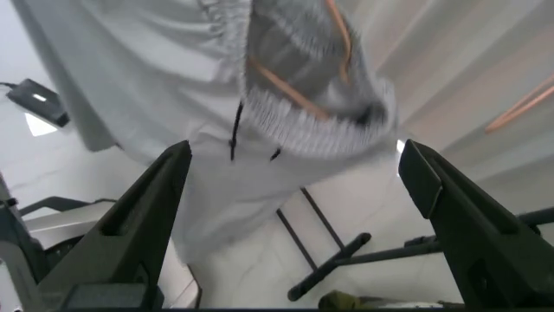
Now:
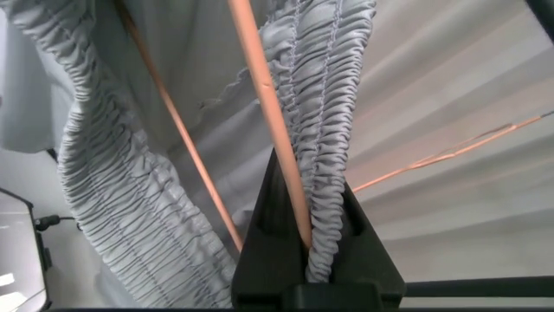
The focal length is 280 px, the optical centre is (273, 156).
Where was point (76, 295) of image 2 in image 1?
[212, 283]
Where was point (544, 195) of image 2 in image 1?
out of view
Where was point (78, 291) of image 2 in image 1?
[213, 280]
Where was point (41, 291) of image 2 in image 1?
[192, 283]
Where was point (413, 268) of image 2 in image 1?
[544, 194]
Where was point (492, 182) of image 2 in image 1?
out of view
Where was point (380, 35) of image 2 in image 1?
out of view
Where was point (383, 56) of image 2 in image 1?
out of view
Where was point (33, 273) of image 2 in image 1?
[181, 269]
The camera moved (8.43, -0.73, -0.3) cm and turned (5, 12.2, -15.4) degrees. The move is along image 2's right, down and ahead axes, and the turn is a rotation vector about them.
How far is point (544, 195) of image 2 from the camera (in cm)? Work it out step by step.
In image 1: out of view, so can't triangulate
Depth ≈ 74.2 cm
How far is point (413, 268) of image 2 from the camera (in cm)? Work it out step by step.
In image 1: (544, 194)
Lens distortion: too large to triangulate
Depth ≈ 107.3 cm
